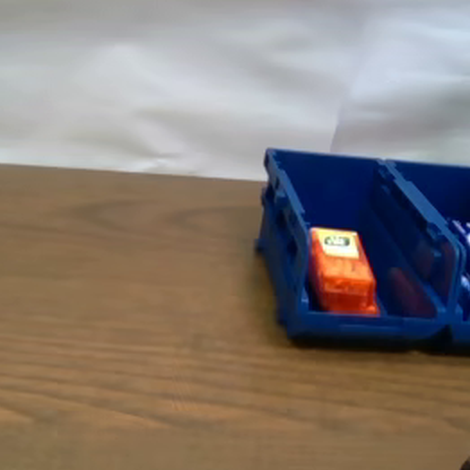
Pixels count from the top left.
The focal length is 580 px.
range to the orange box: 39.4 centimetres.
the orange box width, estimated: 4.2 centimetres.
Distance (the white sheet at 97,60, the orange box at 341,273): 32.4 centimetres.
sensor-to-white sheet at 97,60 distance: 56.2 centimetres.
